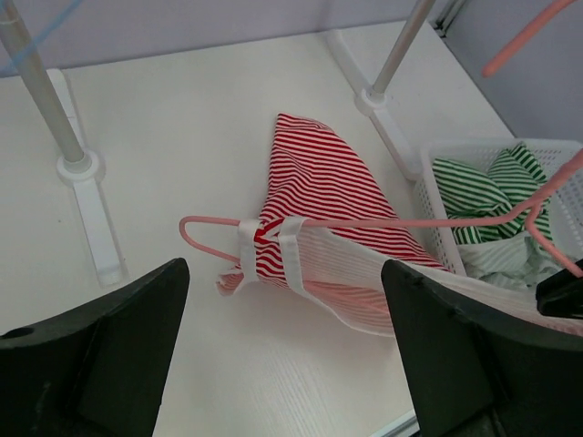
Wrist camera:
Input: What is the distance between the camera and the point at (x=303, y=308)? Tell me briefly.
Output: The camera sees the point at (x=303, y=308) at a depth of 20.1in.
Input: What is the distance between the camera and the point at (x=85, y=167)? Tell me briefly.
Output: The camera sees the point at (x=85, y=167) at a depth of 19.6in.
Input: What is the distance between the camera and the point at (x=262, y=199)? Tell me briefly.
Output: The camera sees the point at (x=262, y=199) at a depth of 22.3in.
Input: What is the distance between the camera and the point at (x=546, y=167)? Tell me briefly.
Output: The camera sees the point at (x=546, y=167) at a depth of 25.5in.
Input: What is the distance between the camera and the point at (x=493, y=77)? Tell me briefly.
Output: The camera sees the point at (x=493, y=77) at a depth of 32.9in.
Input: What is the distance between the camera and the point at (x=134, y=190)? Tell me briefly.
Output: The camera sees the point at (x=134, y=190) at a depth of 20.8in.
